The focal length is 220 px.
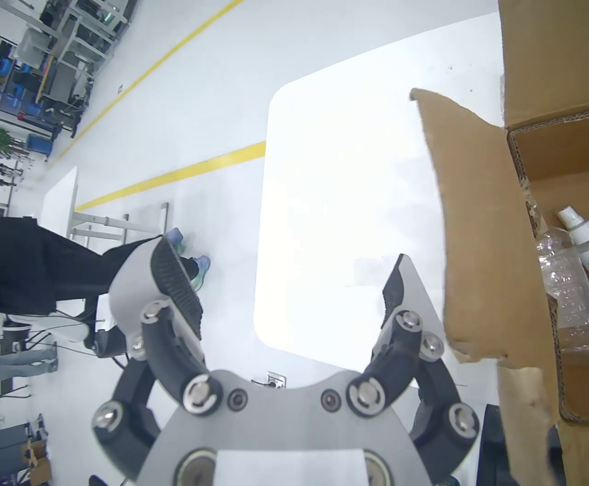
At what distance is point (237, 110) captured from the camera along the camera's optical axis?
149.3cm

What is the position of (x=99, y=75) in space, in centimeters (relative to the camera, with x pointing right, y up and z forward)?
(-316.5, 286.2, 339.8)

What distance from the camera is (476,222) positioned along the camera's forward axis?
12.1 cm

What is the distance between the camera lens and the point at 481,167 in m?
0.135

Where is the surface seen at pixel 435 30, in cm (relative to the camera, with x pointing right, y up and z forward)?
(26.0, 37.5, 34.6)

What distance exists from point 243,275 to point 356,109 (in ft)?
3.479

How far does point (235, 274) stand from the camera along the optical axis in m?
1.329

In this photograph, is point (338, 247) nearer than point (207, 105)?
Yes

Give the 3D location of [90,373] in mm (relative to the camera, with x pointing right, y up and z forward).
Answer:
(-2085, -1362, 2181)

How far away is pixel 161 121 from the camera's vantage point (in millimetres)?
2025

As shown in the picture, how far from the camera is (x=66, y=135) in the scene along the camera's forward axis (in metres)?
3.952

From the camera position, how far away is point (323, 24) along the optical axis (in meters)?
1.203

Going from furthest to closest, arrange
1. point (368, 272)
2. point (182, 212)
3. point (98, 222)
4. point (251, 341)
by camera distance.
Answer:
1. point (182, 212)
2. point (98, 222)
3. point (251, 341)
4. point (368, 272)

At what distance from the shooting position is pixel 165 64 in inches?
84.88

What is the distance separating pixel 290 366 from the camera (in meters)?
1.074

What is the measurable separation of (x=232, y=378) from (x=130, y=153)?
9.789ft

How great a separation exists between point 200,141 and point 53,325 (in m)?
1.640

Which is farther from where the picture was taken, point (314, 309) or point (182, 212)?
point (182, 212)

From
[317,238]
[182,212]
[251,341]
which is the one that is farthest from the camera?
[182,212]

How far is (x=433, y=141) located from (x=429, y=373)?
11.6 centimetres

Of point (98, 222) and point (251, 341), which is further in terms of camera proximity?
point (98, 222)

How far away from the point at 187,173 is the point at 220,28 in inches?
50.41

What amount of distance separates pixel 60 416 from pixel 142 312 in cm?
452.0
